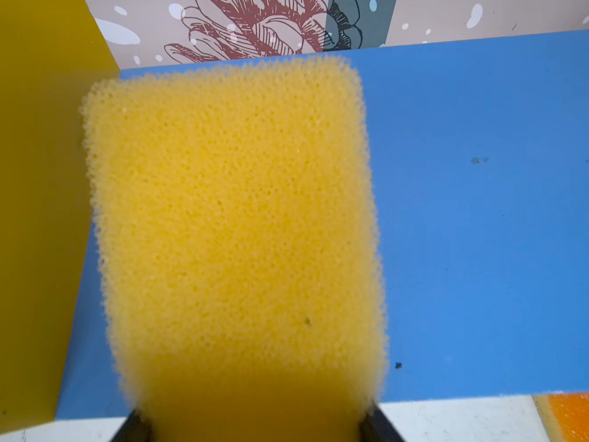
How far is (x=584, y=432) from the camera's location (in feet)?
0.823

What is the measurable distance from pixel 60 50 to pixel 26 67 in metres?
0.029

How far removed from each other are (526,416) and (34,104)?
0.382 metres

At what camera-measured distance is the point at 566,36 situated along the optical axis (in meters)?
0.230

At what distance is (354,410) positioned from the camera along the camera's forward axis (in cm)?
7.9

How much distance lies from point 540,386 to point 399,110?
0.473 ft

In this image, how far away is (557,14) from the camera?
457 mm

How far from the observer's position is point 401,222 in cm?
16.7

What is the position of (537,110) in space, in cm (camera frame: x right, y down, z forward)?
(14.4, -6.3, 20.2)

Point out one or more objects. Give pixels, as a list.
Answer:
- yellow sponge (234, 231)

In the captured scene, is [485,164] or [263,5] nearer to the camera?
[485,164]

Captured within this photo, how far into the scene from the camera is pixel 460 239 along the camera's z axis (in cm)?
16.5

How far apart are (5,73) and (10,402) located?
0.114 meters

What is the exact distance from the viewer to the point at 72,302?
0.438 feet

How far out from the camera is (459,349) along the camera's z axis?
0.475 feet

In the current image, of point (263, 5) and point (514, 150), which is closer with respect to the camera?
point (514, 150)

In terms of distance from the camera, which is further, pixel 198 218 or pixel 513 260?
pixel 513 260

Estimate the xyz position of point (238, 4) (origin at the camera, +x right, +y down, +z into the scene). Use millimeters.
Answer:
(-71, -252, 362)
